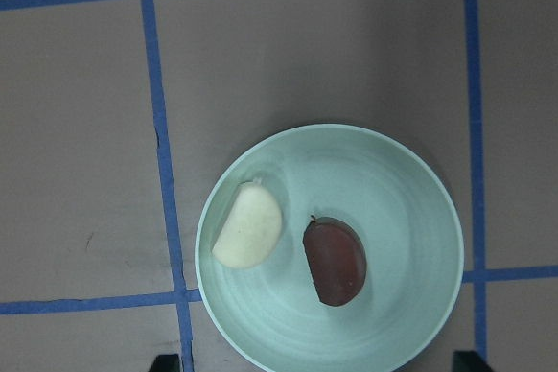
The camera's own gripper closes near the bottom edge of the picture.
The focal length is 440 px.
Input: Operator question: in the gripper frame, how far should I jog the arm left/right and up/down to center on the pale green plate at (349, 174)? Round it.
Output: 0.04 m to the right, 0.06 m up
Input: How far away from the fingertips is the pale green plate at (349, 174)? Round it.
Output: 0.21 m
